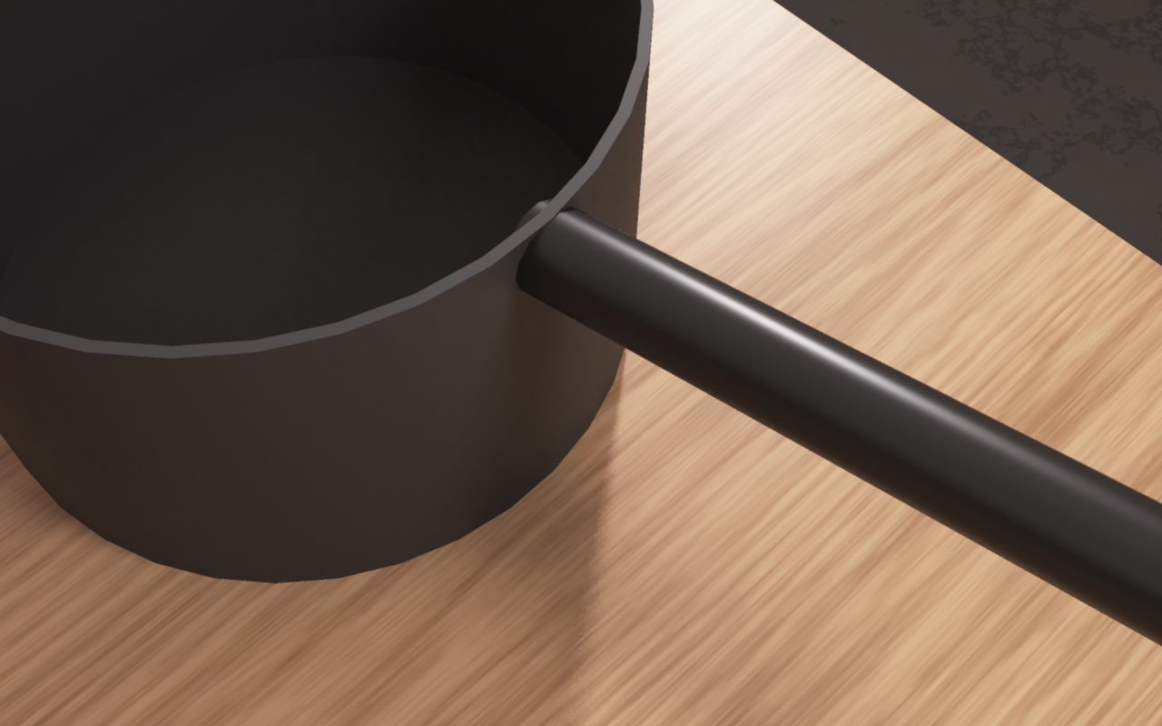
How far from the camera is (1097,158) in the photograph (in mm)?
1710

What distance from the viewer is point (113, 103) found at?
0.477m

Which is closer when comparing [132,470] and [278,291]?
[132,470]

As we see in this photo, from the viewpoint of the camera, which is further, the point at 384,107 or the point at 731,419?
the point at 384,107

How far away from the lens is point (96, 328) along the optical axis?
441 millimetres

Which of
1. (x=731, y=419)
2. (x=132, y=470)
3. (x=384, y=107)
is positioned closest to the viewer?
(x=132, y=470)

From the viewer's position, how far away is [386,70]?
49.6cm

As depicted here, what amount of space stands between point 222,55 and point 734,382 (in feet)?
0.880

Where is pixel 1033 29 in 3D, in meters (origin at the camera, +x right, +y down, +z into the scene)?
(0.554, -0.408, 1.823)

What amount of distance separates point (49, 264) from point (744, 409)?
0.832ft

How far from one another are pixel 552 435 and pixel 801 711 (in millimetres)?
96

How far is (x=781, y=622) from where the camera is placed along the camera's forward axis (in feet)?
1.286

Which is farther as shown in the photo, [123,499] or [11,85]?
[11,85]

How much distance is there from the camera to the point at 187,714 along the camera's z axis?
14.96 inches

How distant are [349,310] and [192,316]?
0.047m

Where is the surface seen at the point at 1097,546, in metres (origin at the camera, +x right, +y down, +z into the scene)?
(0.087, 0.031, 0.252)

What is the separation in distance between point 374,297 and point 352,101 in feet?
0.263

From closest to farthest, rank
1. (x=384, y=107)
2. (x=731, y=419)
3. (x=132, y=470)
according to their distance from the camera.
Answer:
(x=132, y=470), (x=731, y=419), (x=384, y=107)

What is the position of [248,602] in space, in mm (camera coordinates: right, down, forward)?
(-89, 64, 397)

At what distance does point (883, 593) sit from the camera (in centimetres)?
39.6

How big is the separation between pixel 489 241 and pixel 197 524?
134mm

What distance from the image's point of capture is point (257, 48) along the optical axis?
49.2 centimetres

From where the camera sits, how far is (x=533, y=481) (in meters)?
0.411
